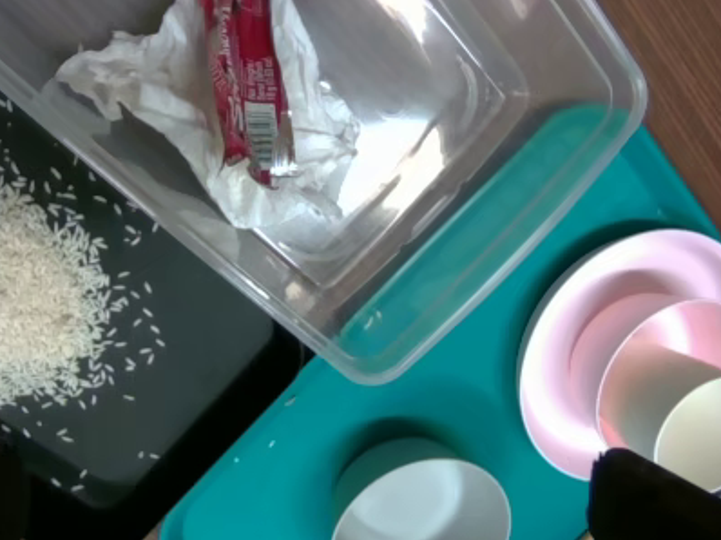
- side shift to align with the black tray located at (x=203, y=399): left by 67mm
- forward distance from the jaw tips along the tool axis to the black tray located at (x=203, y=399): 217mm
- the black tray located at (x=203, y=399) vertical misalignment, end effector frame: down by 162mm
